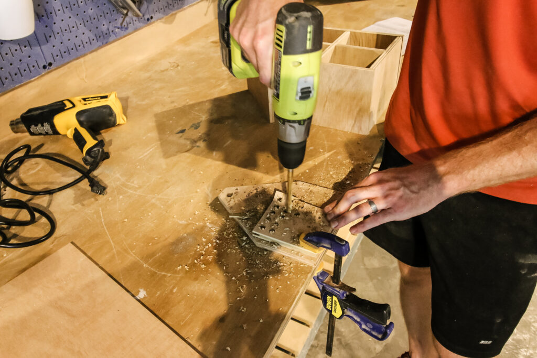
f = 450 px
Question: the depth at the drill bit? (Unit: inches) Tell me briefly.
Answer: Looks like 28.0 inches.

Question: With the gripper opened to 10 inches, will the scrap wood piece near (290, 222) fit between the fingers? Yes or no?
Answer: Yes

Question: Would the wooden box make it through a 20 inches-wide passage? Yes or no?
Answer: Yes

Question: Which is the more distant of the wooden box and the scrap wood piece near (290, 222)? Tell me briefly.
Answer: The farther one is the wooden box.

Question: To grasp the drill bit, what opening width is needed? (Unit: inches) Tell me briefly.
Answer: It measures about 0.3 inches.

